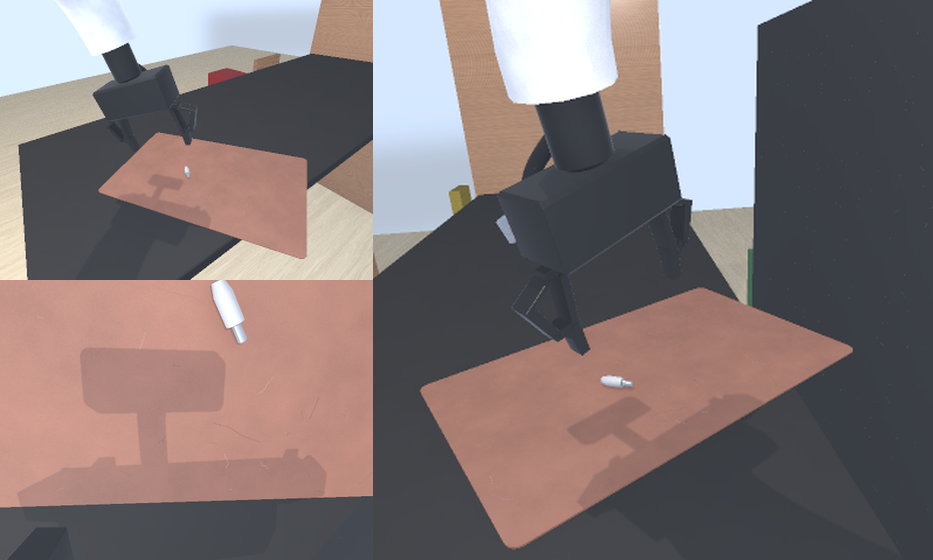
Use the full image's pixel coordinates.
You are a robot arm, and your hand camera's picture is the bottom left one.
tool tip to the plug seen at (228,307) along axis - 11.0 centimeters
